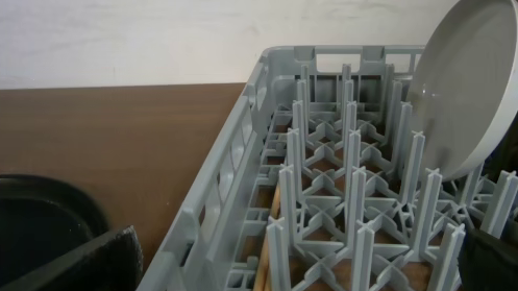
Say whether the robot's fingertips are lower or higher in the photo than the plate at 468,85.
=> Lower.
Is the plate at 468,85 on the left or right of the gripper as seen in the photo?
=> Right.
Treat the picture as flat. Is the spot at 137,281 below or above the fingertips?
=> Below.
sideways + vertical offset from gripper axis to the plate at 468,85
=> 16.1 centimeters to the right, 3.2 centimeters down.
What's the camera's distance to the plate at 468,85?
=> Approximately 32.3 centimeters.
